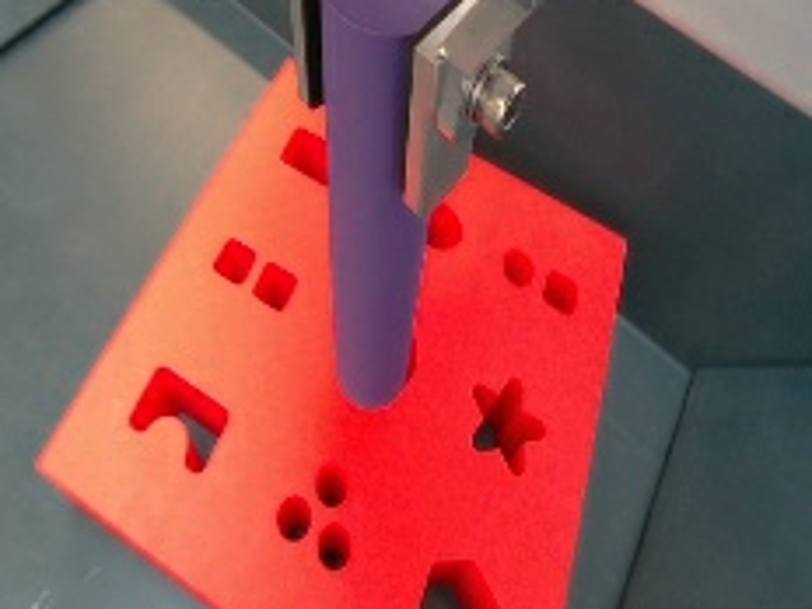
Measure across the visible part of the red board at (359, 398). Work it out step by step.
Physical span ≈ 22.9 cm
Edge pixels: (150, 279), (579, 524)
Span in pixels = √((579 − 150)² + (524 − 279)²) = 494 px
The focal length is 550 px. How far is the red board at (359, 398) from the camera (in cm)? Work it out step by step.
Distance from the camera = focal length × physical span ÷ span in pixels = 550 × 22.9 ÷ 494 = 25.5 cm
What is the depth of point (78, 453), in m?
0.247
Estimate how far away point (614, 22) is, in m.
0.285
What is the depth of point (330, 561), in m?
0.268
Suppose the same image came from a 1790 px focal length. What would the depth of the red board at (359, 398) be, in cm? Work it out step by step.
Distance from the camera = focal length × physical span ÷ span in pixels = 1790 × 22.9 ÷ 494 = 83.0 cm
